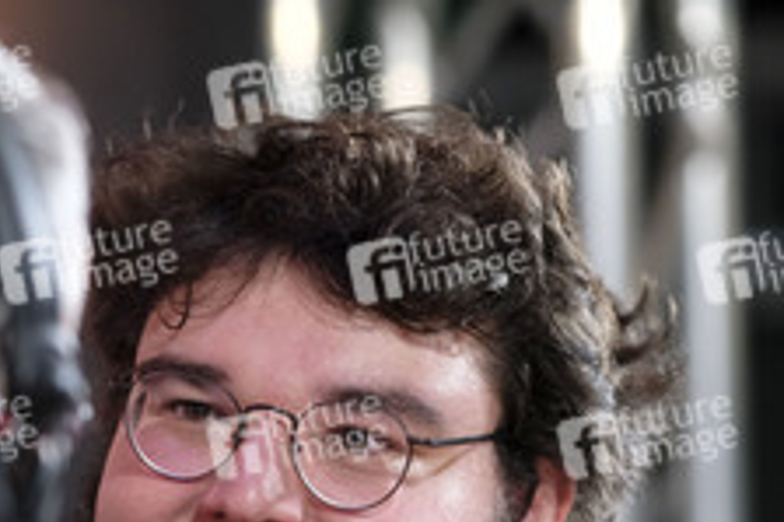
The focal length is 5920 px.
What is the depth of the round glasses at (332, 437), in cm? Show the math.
Edges: (138, 377), (494, 442)
Physical size ≈ 13.8 cm
Size in pixels = √((494 - 138)² + (442 - 377)²) = 362 px
Depth = focal length · physical size / size in pixels = 5920 · 13.8 / 362 = 225.7 cm
